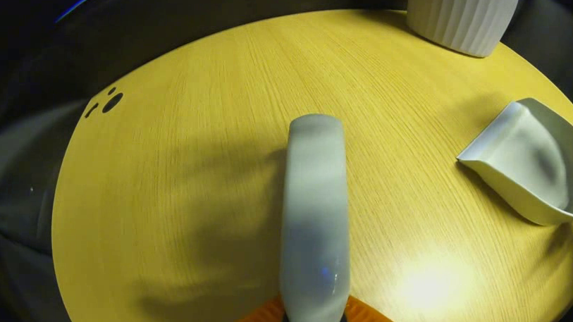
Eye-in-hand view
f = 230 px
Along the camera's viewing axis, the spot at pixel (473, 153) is 17.2cm out.
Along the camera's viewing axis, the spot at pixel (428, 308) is 11.3cm out.
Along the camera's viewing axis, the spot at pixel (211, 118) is 24.0cm out.
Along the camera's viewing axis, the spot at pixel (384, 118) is 21.2cm out.
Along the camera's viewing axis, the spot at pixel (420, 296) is 12.1cm out.
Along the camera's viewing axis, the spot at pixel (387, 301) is 12.5cm out.
